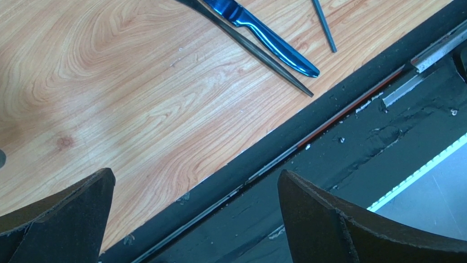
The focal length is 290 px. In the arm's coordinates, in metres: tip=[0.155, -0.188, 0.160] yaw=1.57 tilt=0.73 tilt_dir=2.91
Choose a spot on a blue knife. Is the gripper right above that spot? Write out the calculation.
Blue knife: pixel (286, 56)
Going straight down, the gripper lands at: (167, 134)
Error right in the image ≈ 0.122 m
Error up in the image ≈ 0.079 m
Image right, in the arm's axes = (cos(yaw), sin(yaw)) = (cos(1.57), sin(1.57)) = (0.001, 1.000)
Image up, in the arm's axes = (-sin(yaw), cos(yaw)) = (-1.000, 0.001)
Move = error right × image right + error up × image up = 0.122 × (0.001, 1.000) + 0.079 × (-1.000, 0.001) = (-0.079, 0.122) m
New position = tip + move = (0.155, -0.188) + (-0.079, 0.122) = (0.076, -0.066) m
Distance to move = √((-0.079)² + 0.122²) = 0.145 m
Lined up (within 0.02 m)? 0.145 ≥ 0.02, so no
